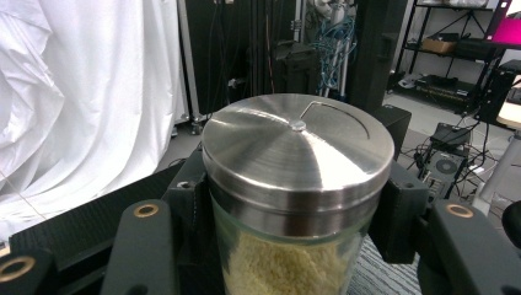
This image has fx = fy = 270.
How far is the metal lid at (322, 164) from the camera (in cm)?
7.1
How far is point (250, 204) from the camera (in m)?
0.07
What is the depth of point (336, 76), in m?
2.17
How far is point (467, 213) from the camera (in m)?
0.07
